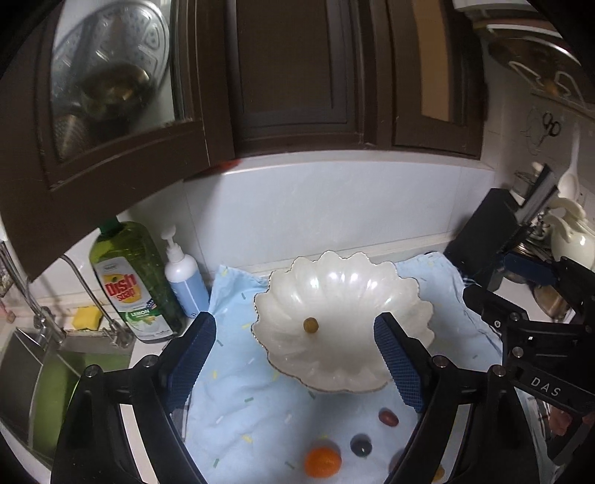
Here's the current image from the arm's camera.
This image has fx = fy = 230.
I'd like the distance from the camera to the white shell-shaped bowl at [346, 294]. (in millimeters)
428 millimeters
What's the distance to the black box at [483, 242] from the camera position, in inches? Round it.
15 inches
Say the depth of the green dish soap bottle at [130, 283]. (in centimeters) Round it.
28 centimeters
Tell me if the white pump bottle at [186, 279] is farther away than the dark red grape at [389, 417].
Yes
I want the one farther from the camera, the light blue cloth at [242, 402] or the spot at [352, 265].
The spot at [352, 265]
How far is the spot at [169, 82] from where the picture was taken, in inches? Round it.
9 inches
